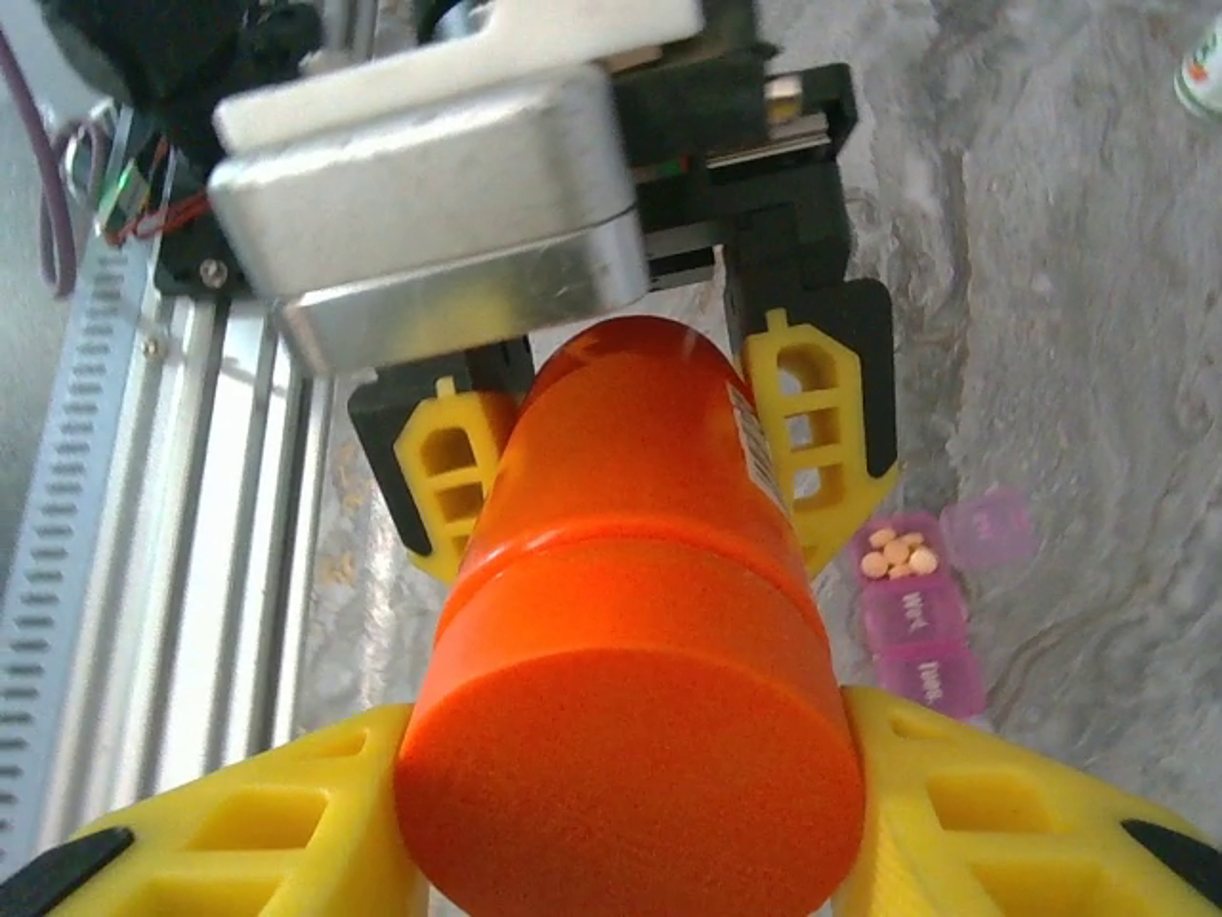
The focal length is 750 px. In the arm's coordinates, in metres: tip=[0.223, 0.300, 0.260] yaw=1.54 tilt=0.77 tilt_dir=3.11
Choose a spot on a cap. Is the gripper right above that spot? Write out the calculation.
Cap: at (631, 736)
Spot straight below the gripper: (622, 741)
Offset right in the image ≈ 0.001 m
Offset up in the image ≈ 0.001 m
Image right, in the arm's axes = (cos(yaw), sin(yaw)) = (cos(1.54), sin(1.54)) = (0.031, 1.000)
Image up, in the arm's axes = (-sin(yaw), cos(yaw)) = (-1.000, 0.031)
Move = offset right * image right + offset up * image up = 0.001 * (0.031, 1.000) + 0.001 * (-1.000, 0.031) = (-0.001, 0.001) m
New position = tip + move = (0.223, 0.300) + (-0.001, 0.001) = (0.222, 0.301) m
Distance to move = sqrt((-0.001)^2 + 0.001^2) = 0.001 m
Lined up (within 0.02 m)? 0.001 < 0.02, so yes
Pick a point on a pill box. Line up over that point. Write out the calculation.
Pill box: at (930, 654)
Spot straight below the gripper: (622, 741)
Offset right in the image ≈ 0.127 m
Offset up in the image ≈ 0.025 m
Image right, in the arm's axes = (cos(yaw), sin(yaw)) = (cos(1.54), sin(1.54)) = (0.031, 1.000)
Image up, in the arm's axes = (-sin(yaw), cos(yaw)) = (-1.000, 0.031)
Move = offset right * image right + offset up * image up = 0.127 * (0.031, 1.000) + 0.025 * (-1.000, 0.031) = (-0.021, 0.128) m
New position = tip + move = (0.223, 0.300) + (-0.021, 0.128) = (0.202, 0.428) m
Distance to move = sqrt((-0.021)^2 + 0.128^2) = 0.130 m
Lined up already (within 0.02 m)? 0.130 >= 0.02, so no
